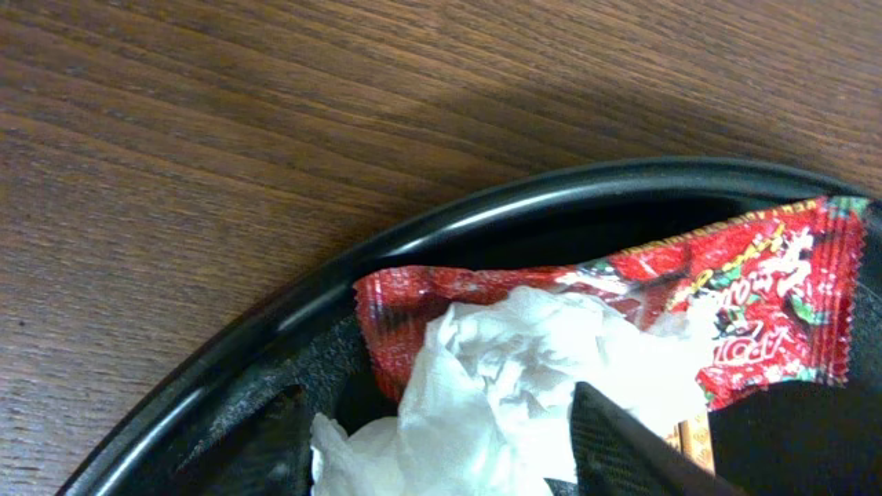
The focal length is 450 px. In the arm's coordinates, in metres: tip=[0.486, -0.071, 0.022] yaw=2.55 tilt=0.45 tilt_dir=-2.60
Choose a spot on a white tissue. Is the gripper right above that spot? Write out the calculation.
White tissue: at (476, 440)
Spot straight below the gripper: (437, 407)
Error right in the picture ≈ 0.007 m
Error up in the picture ≈ -0.005 m
Picture right, in the arm's axes = (cos(yaw), sin(yaw)) = (cos(2.55), sin(2.55)) = (-0.830, 0.558)
Picture up, in the arm's axes = (-sin(yaw), cos(yaw)) = (-0.558, -0.830)
Move = error right × picture right + error up × picture up = 0.007 × (-0.830, 0.558) + (-0.005) × (-0.558, -0.830) = (-0.003, 0.008) m
Target = tip + move = (0.486, -0.071) + (-0.003, 0.008) = (0.483, -0.063) m
Length of the move = √((-0.003)² + 0.008²) = 0.009 m
Lined up (within 0.02 m)? 0.009 < 0.02, so yes
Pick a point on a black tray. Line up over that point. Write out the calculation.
Black tray: at (797, 436)
Spot straight below the gripper: (437, 407)
Error right in the picture ≈ 0.131 m
Error up in the picture ≈ -0.032 m
Picture right, in the arm's axes = (cos(yaw), sin(yaw)) = (cos(2.55), sin(2.55)) = (-0.830, 0.558)
Picture up, in the arm's axes = (-sin(yaw), cos(yaw)) = (-0.558, -0.830)
Move = error right × picture right + error up × picture up = 0.131 × (-0.830, 0.558) + (-0.032) × (-0.558, -0.830) = (-0.091, 0.100) m
Target = tip + move = (0.486, -0.071) + (-0.091, 0.100) = (0.395, 0.029) m
Length of the move = √((-0.091)² + 0.100²) = 0.135 m
Lined up already (within 0.02 m)? 0.135 ≥ 0.02, so no
